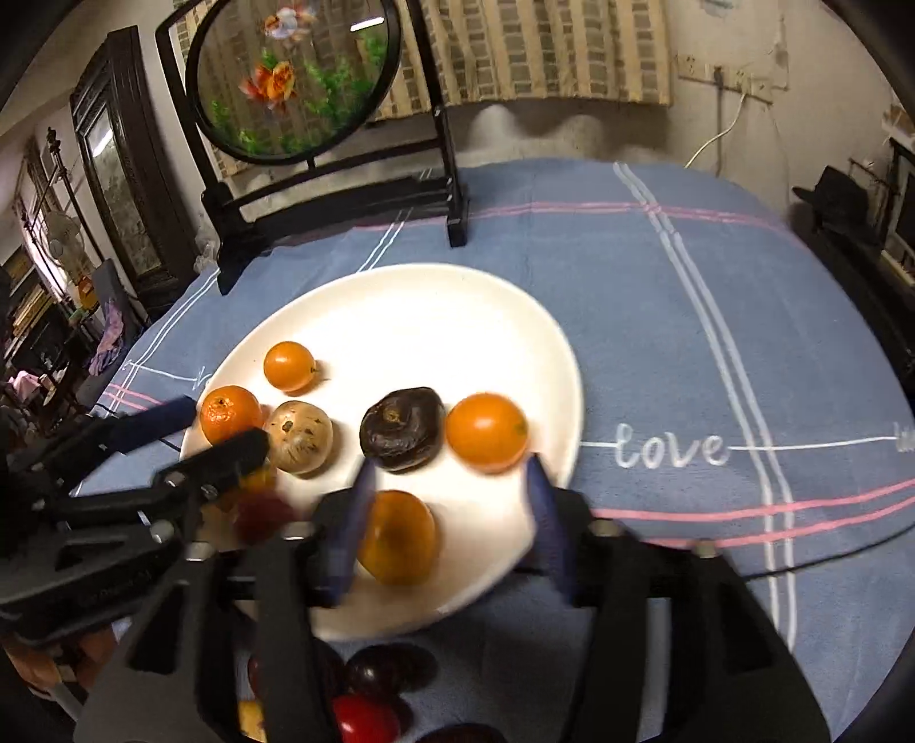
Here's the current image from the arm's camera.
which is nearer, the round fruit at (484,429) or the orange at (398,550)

The orange.

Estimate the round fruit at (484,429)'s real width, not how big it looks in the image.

~3.9 cm.

